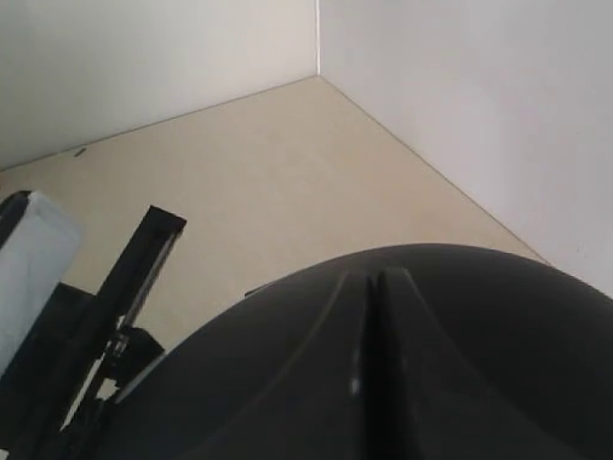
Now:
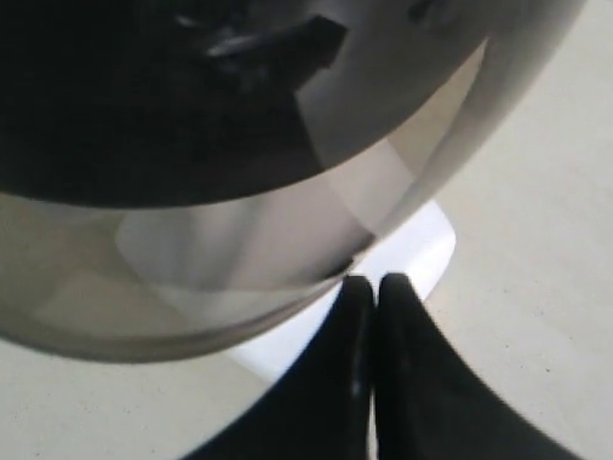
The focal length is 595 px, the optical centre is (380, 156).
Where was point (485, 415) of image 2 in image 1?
on the gripper
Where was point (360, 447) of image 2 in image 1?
on the gripper
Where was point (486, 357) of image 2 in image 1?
out of view
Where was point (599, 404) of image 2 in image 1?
out of view
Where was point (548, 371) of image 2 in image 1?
out of view
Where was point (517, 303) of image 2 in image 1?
out of view
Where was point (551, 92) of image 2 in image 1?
out of view
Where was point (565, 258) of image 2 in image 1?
out of view
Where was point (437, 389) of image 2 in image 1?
on the gripper
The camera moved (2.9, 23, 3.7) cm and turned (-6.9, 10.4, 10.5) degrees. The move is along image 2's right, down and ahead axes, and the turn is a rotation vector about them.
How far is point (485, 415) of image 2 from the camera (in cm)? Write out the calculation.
In image 1: it moves with the camera, so can't triangulate
Depth ~ 7.1 cm
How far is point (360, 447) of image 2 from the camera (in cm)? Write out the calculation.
In image 1: it moves with the camera, so can't triangulate
Depth ~ 6.5 cm
